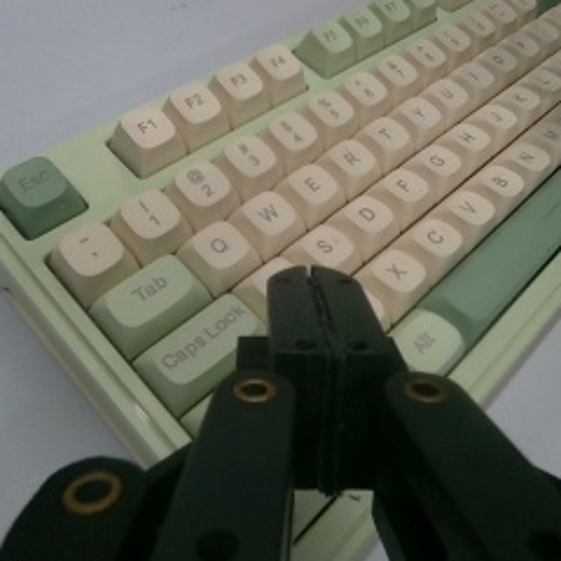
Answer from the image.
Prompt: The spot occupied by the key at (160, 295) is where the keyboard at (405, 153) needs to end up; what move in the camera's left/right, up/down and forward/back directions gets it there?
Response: Left: 7.6cm, down: 4.8cm, back: 4.4cm

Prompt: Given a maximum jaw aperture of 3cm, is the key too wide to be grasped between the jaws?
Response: No

